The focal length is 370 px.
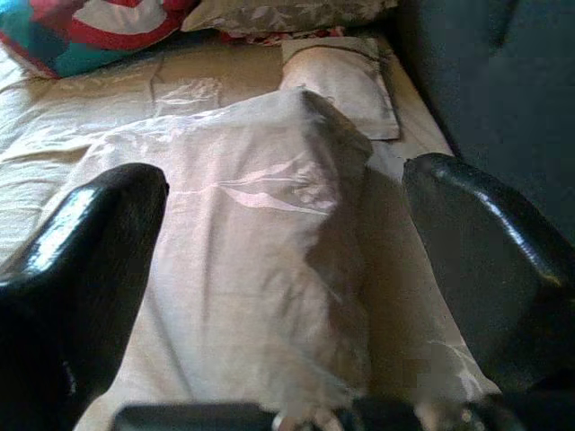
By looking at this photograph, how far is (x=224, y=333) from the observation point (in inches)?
10.36

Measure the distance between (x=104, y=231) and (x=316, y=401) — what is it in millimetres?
212

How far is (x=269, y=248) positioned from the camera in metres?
0.307

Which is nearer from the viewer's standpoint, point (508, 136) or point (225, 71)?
point (508, 136)

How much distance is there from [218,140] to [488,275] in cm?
39.2

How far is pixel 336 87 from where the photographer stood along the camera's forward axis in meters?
0.599

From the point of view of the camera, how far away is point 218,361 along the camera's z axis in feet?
0.819

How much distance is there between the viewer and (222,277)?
0.971 ft

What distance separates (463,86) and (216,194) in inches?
13.47

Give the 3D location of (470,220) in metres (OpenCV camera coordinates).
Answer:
(0.037, 0.002, 0.071)

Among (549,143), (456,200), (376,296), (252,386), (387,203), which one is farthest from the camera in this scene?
(387,203)

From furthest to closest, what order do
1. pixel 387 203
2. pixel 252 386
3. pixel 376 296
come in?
pixel 387 203, pixel 376 296, pixel 252 386

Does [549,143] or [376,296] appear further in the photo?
[376,296]

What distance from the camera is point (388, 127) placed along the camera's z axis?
1.849 feet

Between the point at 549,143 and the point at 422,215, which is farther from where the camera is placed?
the point at 549,143

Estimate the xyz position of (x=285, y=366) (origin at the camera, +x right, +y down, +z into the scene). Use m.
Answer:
(-0.001, 0.105, 0.241)

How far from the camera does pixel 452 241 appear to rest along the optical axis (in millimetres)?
79

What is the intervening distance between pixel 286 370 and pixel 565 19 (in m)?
0.336

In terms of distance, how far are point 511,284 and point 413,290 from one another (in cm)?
36.4

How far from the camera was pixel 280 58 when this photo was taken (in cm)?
75.3

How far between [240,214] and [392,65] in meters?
0.527

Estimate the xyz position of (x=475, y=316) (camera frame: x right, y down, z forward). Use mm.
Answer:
(39, 22, 73)

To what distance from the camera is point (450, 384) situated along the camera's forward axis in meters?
0.339
